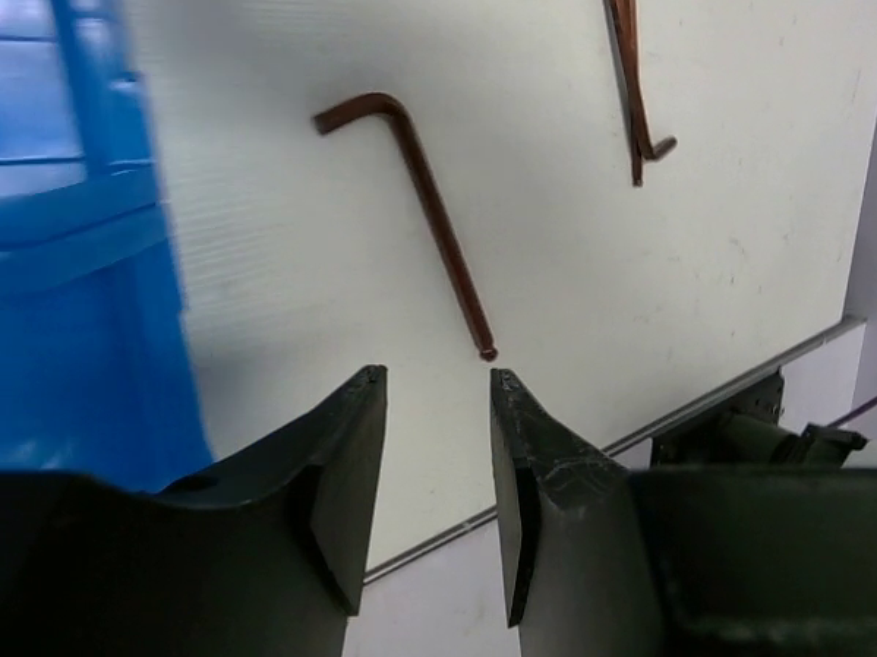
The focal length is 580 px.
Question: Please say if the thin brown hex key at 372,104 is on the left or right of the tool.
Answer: Looks like left.

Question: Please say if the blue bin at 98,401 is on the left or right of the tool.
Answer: Looks like left.

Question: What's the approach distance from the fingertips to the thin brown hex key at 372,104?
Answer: Around 17.6 cm to go.

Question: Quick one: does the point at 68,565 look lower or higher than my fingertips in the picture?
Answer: The point at 68,565 is lower in the picture.

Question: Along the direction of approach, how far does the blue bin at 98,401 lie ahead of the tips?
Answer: 4.7 cm or so.

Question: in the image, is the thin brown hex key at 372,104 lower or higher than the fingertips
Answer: The thin brown hex key at 372,104 is higher in the image.

